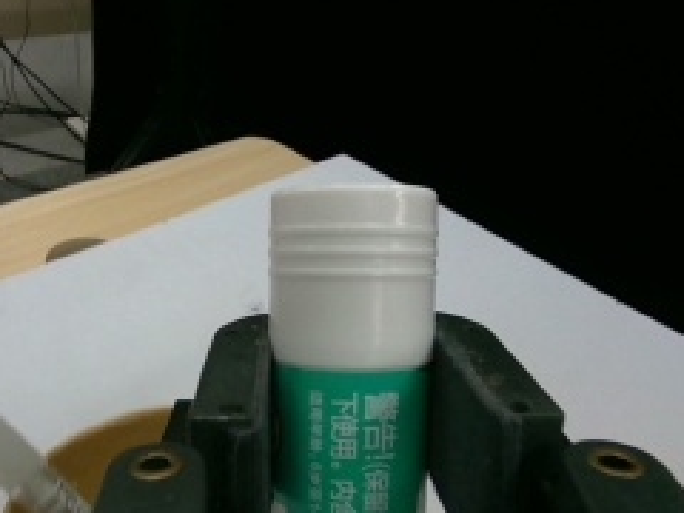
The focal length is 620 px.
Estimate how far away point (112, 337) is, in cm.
31.9
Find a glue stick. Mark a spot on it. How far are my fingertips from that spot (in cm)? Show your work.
Where the fingertips would meet: pixel (348, 363), depth ≈ 11.4 cm
Glue stick: pixel (351, 229), depth ≈ 8.1 cm
Forward = object depth - fingertip depth = 8.1 - 11.4 = -3.3 cm
Right of the fingertips ≈ -0.2 cm
Down from the fingertips ≈ -2.0 cm
Distance = √(forward² + right² + down²) = √((-3.3)² + (-0.2)² + (-2.0)²) = 3.9 cm
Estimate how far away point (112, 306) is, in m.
0.337
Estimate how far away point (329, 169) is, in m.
0.509
